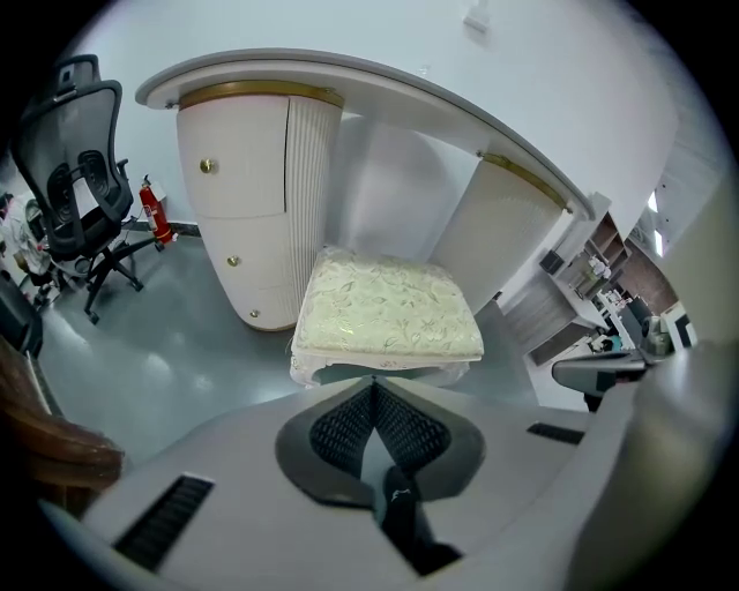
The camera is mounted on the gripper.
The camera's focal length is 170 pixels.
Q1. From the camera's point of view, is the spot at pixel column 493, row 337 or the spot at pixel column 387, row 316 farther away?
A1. the spot at pixel column 493, row 337

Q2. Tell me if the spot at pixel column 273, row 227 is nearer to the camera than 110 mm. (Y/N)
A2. N

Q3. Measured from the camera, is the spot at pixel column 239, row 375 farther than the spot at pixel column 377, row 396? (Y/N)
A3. Y

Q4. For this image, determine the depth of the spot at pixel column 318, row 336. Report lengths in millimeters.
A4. 255 mm

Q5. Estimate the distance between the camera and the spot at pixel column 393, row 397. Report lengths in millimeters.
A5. 90 mm

